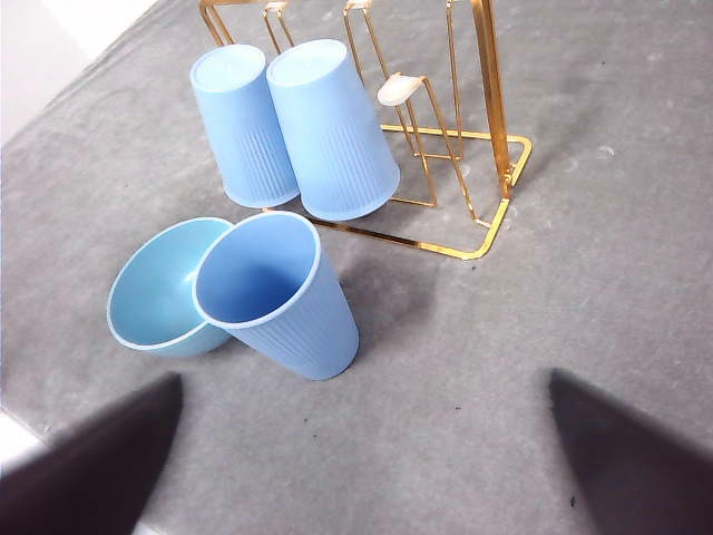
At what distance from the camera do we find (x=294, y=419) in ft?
1.14

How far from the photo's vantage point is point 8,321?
0.52m

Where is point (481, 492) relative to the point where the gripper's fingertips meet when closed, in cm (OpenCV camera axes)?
(6.5, 9.8, 16.1)

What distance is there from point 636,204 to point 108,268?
0.48 meters

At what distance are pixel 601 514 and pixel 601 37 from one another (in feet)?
1.58

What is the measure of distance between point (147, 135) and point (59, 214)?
5.64 inches

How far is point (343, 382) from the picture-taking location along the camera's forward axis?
352 mm

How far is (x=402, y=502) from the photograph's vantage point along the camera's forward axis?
0.968 feet

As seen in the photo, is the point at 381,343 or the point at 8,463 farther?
the point at 8,463

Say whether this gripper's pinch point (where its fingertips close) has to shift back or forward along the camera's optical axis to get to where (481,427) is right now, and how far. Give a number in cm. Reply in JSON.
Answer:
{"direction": "forward", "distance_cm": 18.2}

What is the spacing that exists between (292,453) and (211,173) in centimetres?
33.7

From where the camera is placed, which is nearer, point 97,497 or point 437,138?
point 97,497

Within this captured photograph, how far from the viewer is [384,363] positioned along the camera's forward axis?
351mm

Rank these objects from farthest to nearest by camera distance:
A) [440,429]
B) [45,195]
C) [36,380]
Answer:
[45,195]
[36,380]
[440,429]

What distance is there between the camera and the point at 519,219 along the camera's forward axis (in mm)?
383

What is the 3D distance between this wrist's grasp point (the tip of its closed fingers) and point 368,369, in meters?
0.23

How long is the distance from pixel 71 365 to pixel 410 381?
0.31 m

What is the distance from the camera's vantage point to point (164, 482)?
0.35 meters

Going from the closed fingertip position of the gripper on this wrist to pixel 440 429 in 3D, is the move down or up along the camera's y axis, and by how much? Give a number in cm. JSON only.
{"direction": "down", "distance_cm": 7.2}

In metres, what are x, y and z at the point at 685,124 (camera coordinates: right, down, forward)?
(0.242, -0.107, 0.381)

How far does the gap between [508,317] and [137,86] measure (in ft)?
2.15

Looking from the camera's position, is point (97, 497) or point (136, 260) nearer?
point (97, 497)

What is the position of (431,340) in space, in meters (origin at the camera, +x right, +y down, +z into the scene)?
(0.046, 0.052, 0.349)

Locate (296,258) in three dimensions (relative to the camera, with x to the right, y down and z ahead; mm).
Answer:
(-46, -5, 340)

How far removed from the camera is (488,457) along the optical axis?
0.29m

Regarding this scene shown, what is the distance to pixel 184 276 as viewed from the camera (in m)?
0.44

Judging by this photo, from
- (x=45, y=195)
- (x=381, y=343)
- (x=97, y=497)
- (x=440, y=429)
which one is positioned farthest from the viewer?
(x=45, y=195)
